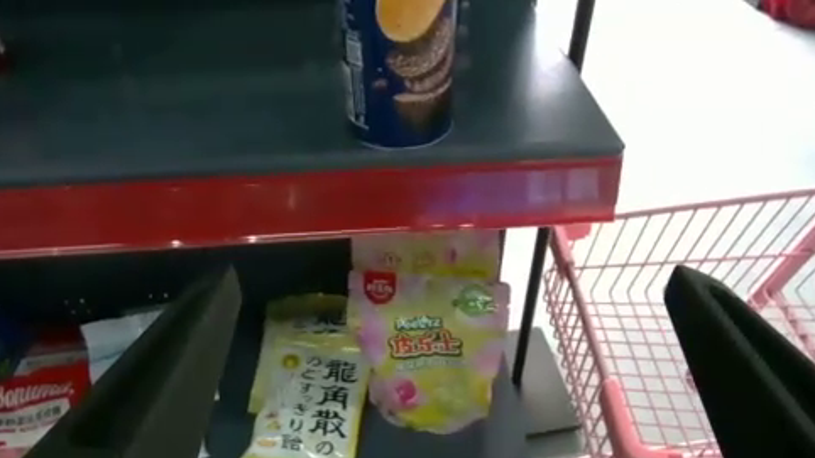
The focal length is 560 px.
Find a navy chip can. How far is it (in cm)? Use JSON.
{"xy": [399, 32], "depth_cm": 28.1}
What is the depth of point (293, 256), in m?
0.77
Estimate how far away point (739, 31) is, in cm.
267.9
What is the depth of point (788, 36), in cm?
264.7
